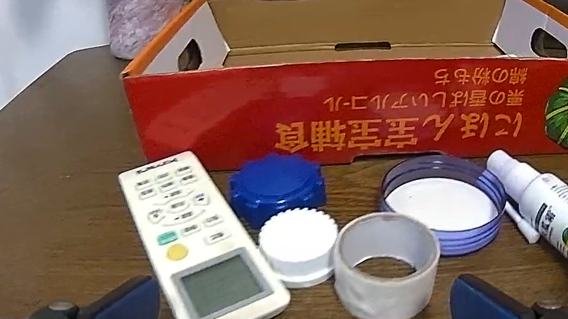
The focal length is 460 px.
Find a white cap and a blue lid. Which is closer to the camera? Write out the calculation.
White cap: at (300, 247), depth ≈ 20.7 cm
Blue lid: at (275, 186), depth ≈ 24.5 cm
Depths: 20.7 < 24.5
Closer to the camera: white cap
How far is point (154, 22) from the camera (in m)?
0.483
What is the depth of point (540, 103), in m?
0.259
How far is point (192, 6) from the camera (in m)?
0.401
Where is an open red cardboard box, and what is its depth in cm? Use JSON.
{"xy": [370, 124], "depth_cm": 26.9}
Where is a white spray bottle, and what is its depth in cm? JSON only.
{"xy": [560, 222], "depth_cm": 19.6}
